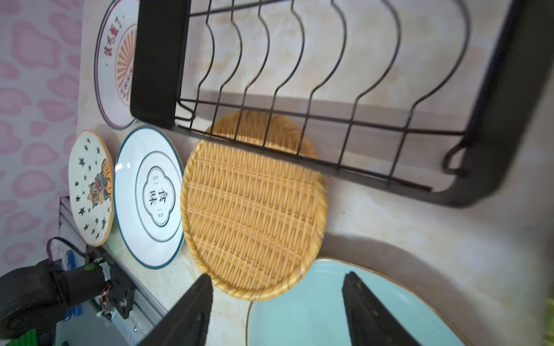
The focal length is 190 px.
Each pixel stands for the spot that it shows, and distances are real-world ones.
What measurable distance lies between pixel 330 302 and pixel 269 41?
241 millimetres

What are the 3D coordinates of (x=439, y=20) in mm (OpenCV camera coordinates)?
(114, -100, 134)

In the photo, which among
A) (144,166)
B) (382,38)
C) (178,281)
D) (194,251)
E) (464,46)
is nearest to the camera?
(464,46)

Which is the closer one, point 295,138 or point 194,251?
point 295,138

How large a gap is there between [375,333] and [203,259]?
0.657 feet

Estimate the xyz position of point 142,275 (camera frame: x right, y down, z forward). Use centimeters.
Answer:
(-23.9, 17.1, 34.9)

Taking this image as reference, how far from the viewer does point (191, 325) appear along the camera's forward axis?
0.07 m

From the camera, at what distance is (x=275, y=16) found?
7.52 inches

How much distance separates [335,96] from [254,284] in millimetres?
180

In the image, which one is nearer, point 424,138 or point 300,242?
point 424,138

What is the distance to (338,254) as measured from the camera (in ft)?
0.59

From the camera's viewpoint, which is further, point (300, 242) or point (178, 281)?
point (178, 281)

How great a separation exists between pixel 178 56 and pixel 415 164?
26.5 cm

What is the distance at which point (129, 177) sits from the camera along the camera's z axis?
341 millimetres

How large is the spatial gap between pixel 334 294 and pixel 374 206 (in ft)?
0.26

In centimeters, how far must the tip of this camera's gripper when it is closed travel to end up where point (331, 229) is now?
10.2

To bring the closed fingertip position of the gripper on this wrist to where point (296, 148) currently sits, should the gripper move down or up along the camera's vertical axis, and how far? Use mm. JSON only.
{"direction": "up", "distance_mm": 72}

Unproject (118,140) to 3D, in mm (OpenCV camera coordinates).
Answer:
(-308, -61, 380)

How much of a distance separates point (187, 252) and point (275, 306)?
15.9 cm

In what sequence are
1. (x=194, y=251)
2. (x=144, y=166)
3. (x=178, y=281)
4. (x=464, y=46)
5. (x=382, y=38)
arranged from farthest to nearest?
(x=144, y=166)
(x=178, y=281)
(x=194, y=251)
(x=382, y=38)
(x=464, y=46)

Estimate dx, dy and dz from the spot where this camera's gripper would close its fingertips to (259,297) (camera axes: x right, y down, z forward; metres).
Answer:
(-0.014, 0.057, 0.087)

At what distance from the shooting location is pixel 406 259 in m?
0.15

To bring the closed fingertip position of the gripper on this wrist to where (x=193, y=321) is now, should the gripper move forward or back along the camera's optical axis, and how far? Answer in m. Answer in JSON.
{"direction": "back", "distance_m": 0.018}

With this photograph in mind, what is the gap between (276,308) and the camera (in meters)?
0.20

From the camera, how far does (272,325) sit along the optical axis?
0.665 ft

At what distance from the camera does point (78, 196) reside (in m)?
0.45

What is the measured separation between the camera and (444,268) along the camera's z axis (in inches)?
5.51
